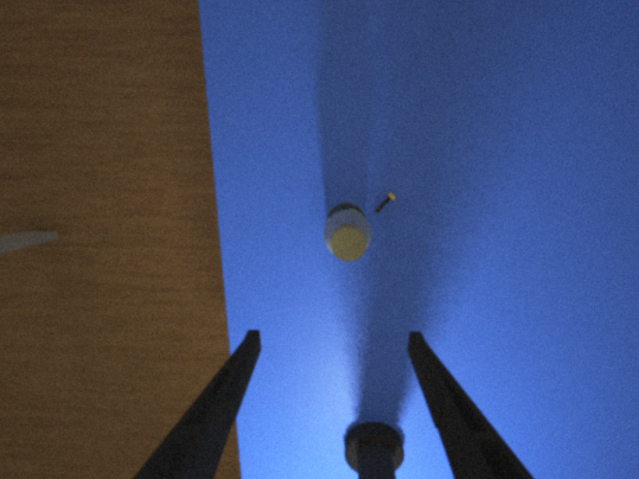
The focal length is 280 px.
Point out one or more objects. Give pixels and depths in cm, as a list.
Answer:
- bolt (385, 202): 31.9 cm
- bottle (346, 235): 23.0 cm

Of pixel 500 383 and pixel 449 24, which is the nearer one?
pixel 449 24

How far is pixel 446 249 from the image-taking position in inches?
13.22

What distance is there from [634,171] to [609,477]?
0.469 m

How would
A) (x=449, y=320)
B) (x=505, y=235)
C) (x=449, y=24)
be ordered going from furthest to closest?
(x=449, y=320), (x=505, y=235), (x=449, y=24)

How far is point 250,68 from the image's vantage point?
0.301 meters

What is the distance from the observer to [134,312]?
1.423m

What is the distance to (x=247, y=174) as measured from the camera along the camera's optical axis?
33.0 centimetres

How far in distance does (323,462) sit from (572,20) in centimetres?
64.9

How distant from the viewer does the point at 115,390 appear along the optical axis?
61.52 inches

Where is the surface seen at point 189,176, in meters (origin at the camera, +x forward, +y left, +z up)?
(1.226, 0.570, 0.275)

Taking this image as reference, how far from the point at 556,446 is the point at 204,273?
1.318 meters

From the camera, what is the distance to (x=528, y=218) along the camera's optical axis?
12.59 inches

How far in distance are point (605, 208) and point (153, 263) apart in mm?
1540

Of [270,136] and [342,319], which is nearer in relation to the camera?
[270,136]

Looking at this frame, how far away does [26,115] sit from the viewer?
1209 millimetres

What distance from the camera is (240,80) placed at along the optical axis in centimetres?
30.5

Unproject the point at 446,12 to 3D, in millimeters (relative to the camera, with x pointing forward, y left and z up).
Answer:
(276, -126, 225)
